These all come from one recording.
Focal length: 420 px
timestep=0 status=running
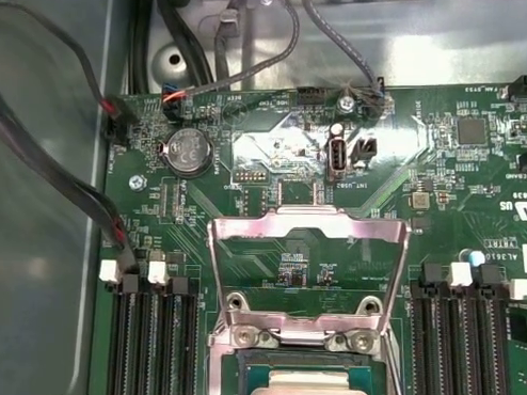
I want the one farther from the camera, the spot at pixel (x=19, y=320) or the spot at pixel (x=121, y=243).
Between the spot at pixel (x=19, y=320) and the spot at pixel (x=121, y=243), the greater distance from the camera belongs to the spot at pixel (x=121, y=243).
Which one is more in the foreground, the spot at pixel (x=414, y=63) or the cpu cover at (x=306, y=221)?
In the depth comparison of the spot at pixel (x=414, y=63) and the cpu cover at (x=306, y=221), the closer one is the cpu cover at (x=306, y=221).
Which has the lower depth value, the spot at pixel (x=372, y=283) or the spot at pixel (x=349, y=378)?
In the depth comparison of the spot at pixel (x=372, y=283) and the spot at pixel (x=349, y=378), the closer one is the spot at pixel (x=349, y=378).
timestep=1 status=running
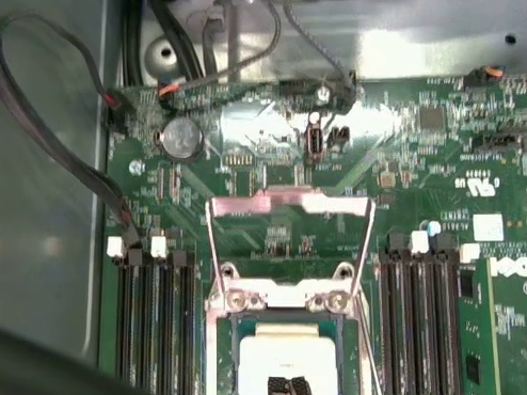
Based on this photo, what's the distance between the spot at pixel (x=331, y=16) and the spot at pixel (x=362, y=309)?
A string stretched from the spot at pixel (x=331, y=16) to the spot at pixel (x=362, y=309) would measure 6.2 inches.
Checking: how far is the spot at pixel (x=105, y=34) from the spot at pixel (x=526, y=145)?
The real-world distance between the spot at pixel (x=105, y=34) and the spot at pixel (x=526, y=145) is approximately 8.6 inches.
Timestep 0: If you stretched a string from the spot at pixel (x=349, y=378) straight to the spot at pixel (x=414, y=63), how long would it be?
distance from the spot at pixel (x=349, y=378) to the spot at pixel (x=414, y=63) is roughly 5.8 inches
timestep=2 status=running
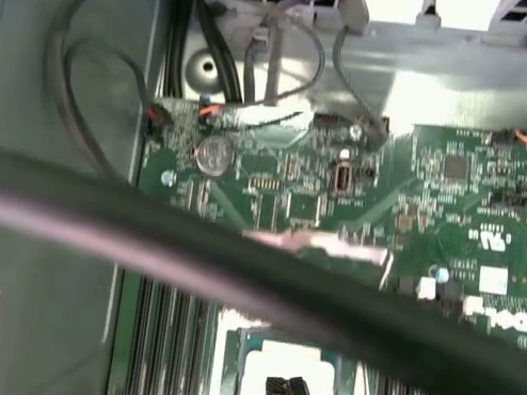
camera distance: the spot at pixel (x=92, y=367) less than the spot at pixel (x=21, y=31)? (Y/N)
N
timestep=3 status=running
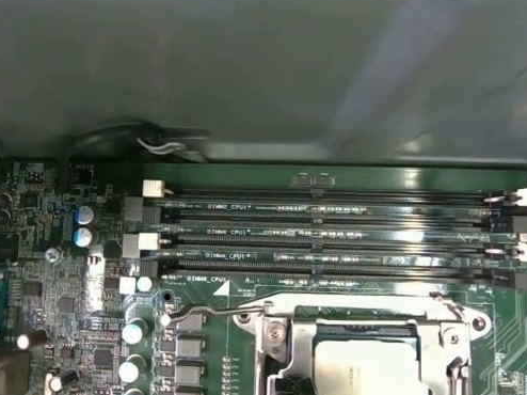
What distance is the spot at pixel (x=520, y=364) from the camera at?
Measured from the camera, the spot at pixel (x=520, y=364) is 6.9 inches away.
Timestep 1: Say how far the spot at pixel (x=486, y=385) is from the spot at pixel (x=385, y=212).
The 3D distance between the spot at pixel (x=486, y=385) and the spot at pixel (x=385, y=212) comes to 3.2 inches.
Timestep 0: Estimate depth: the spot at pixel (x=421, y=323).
The camera depth at the spot at pixel (x=421, y=323) is 6.7 inches.
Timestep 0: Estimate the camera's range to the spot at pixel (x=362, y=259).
The estimated depth of the spot at pixel (x=362, y=259) from the camera is 7.1 inches.
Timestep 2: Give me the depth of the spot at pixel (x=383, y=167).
The estimated depth of the spot at pixel (x=383, y=167) from the camera is 8.7 inches.
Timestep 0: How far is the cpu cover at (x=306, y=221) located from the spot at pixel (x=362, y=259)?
The distance separating the cpu cover at (x=306, y=221) and the spot at pixel (x=362, y=259) is roughly 2.4 inches.
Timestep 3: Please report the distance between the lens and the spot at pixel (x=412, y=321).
Seen from the camera, the spot at pixel (x=412, y=321) lies at a depth of 6.7 inches.
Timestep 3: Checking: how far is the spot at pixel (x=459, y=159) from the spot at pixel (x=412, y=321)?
Measured in 3D, the distance from the spot at pixel (x=459, y=159) to the spot at pixel (x=412, y=321) is 2.7 inches.
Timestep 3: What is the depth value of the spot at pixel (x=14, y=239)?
Relative to the camera, the spot at pixel (x=14, y=239) sits at a depth of 6.7 inches.
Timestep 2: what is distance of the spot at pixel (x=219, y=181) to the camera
From the lens, the spot at pixel (x=219, y=181) is about 8.8 inches away.
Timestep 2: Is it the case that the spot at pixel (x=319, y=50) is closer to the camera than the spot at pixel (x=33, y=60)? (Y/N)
N
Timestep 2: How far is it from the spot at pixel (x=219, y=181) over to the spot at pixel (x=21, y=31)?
The 3D distance between the spot at pixel (x=219, y=181) and the spot at pixel (x=21, y=31) comes to 4.9 inches.
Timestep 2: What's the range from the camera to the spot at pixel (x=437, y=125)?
The camera depth at the spot at pixel (x=437, y=125) is 8.8 inches.
